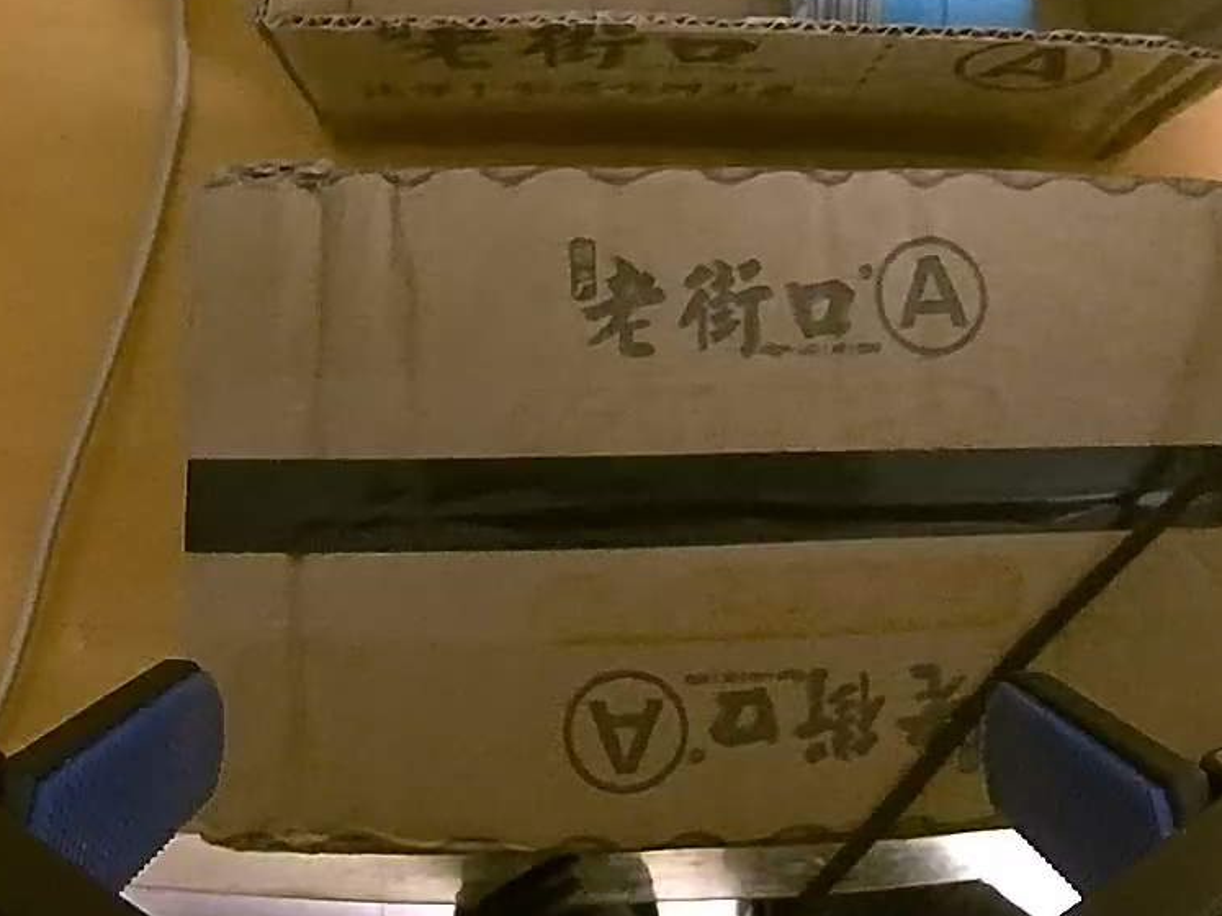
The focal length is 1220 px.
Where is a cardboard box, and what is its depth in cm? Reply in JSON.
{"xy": [614, 509], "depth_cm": 21.6}
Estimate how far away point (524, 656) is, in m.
0.21
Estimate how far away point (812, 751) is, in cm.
21.3
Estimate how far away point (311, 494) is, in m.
0.21
